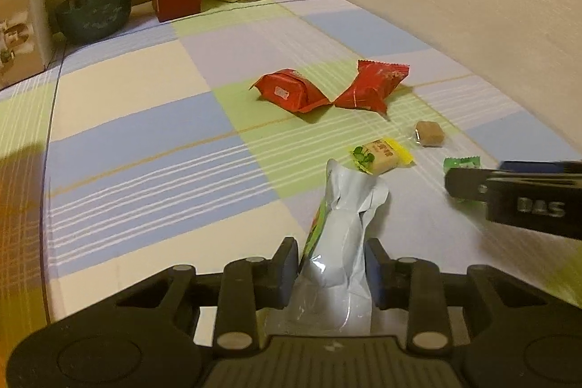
If the small yellow packet at column 380, row 156 gets towed away from the middle of the image, which side goes first, right or left?
right
Trimming one side off the image so that the small yellow packet at column 380, row 156 is cut out, which side goes, the left or right?
right
